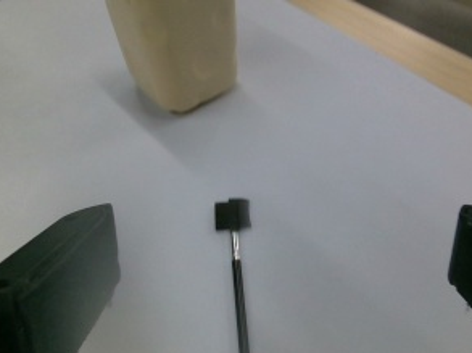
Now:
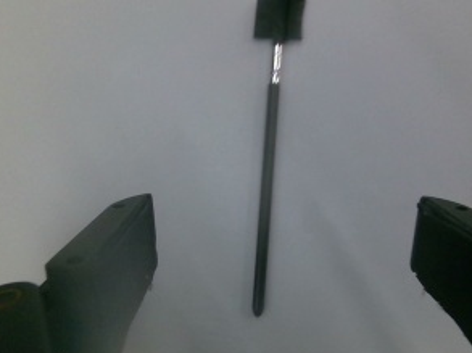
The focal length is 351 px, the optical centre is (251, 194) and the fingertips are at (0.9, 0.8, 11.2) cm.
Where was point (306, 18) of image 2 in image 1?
[252, 214]
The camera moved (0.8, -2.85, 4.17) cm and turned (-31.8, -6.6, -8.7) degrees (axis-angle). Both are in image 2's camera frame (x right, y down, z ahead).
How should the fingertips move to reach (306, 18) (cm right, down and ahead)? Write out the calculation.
In image 1: (252, 214)
Lens distortion: small, but the point shifts too little to triangulate reliably
Depth: about 18.1 cm
Right of the camera = (x - centre x) * depth / focal length = (306 - 251) * 18.1 / 351 = 2.8 cm
Down from the camera = (y - centre y) * depth / focal length = (18 - 194) * 18.1 / 351 = -9.1 cm
Offset = (right, down, depth) - fingertips = (2.8, -9.1, 18.1) - (0.9, 0.8, 11.2) = (1.9, -9.9, 6.9) cm
Would the fingertips close on that exact spot? no
